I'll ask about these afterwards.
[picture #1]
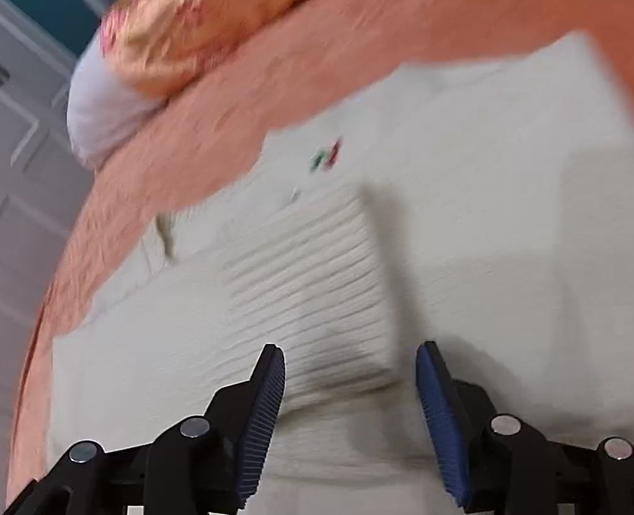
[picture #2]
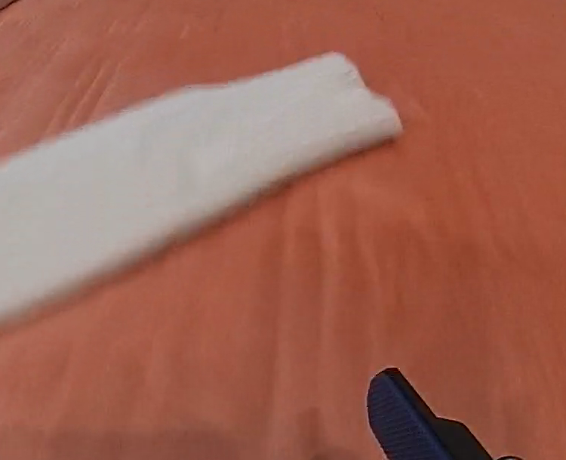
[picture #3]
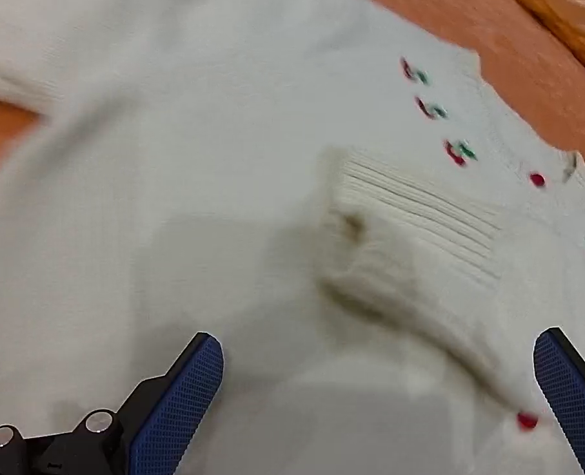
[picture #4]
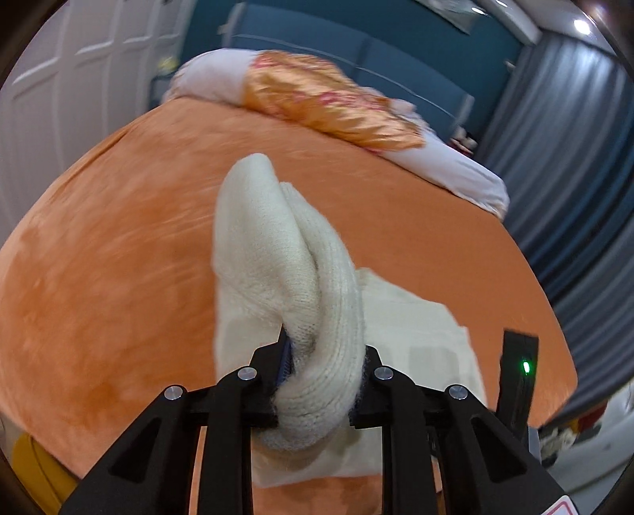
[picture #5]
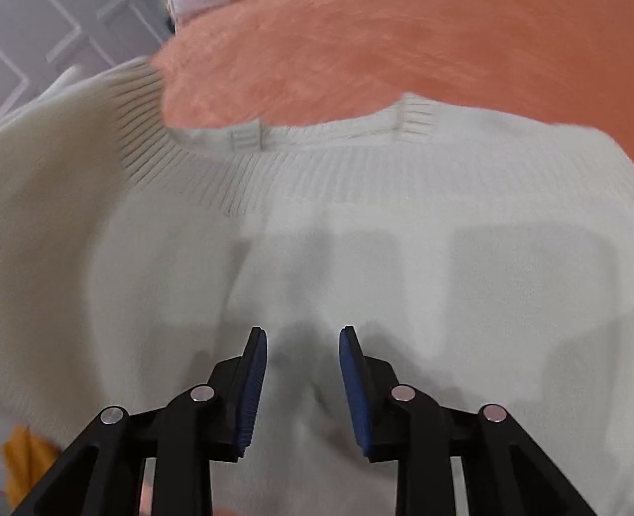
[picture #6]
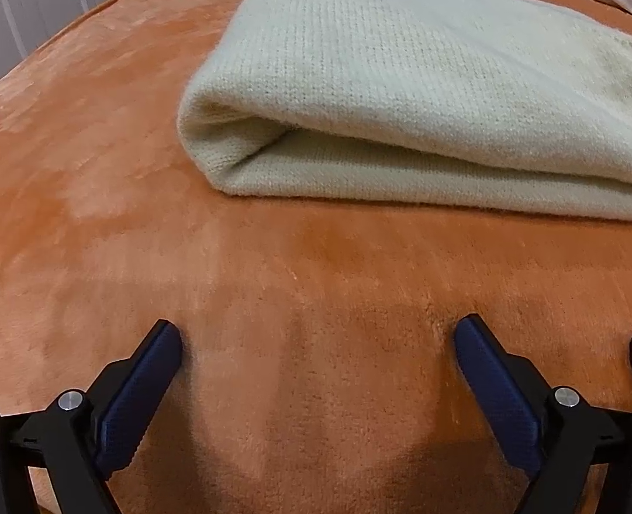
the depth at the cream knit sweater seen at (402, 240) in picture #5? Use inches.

around 6.2 in

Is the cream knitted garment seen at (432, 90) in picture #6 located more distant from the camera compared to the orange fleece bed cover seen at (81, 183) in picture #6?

no

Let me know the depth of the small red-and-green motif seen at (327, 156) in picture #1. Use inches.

around 9.1 in

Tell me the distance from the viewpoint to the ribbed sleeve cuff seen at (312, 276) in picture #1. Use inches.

around 6.5 in

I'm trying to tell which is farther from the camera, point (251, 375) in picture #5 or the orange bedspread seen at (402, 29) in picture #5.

the orange bedspread seen at (402, 29) in picture #5

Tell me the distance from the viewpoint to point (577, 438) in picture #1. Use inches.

around 3.3 in

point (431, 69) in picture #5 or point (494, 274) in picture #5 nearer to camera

point (494, 274) in picture #5

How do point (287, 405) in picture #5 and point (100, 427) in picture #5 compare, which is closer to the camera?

point (100, 427) in picture #5

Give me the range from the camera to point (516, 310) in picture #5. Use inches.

around 4.8 in

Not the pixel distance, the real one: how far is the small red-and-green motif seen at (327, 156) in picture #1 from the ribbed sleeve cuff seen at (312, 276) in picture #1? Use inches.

around 3.8 in

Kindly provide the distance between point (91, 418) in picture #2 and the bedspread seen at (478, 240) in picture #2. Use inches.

around 5.9 in

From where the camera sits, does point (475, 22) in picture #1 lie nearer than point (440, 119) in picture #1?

no

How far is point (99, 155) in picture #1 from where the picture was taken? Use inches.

around 33.7 in

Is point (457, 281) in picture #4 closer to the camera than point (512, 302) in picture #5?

no

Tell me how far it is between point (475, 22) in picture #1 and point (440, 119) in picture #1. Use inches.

around 3.9 in

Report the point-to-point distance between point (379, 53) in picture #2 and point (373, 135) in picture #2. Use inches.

around 3.2 in

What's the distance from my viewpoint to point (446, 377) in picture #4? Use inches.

around 10.9 in

